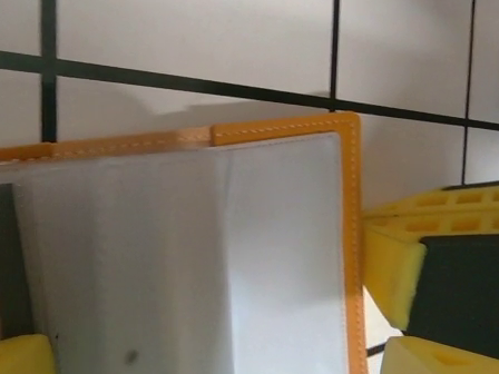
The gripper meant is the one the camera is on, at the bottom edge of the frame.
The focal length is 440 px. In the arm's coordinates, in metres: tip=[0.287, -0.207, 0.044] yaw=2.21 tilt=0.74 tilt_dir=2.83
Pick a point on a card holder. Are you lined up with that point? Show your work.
Card holder: at (281, 261)
Spot straight below the gripper: (166, 328)
Gap right in the picture ≈ 0.043 m
Gap up in the picture ≈ 0.011 m
Picture right, in the arm's axes = (cos(yaw), sin(yaw)) = (cos(2.21), sin(2.21)) = (-0.597, 0.803)
Picture up, in the arm's axes = (-sin(yaw), cos(yaw)) = (-0.803, -0.597)
Move = gap right × picture right + gap up × picture up = 0.043 × (-0.597, 0.803) + 0.011 × (-0.803, -0.597) = (-0.035, 0.028) m
Goal = tip + move = (0.287, -0.207) + (-0.035, 0.028) = (0.252, -0.179) m
Length of the move = √((-0.035)² + 0.028²) = 0.045 m
Lined up (within 0.02 m)? 0.045 ≥ 0.02, so no
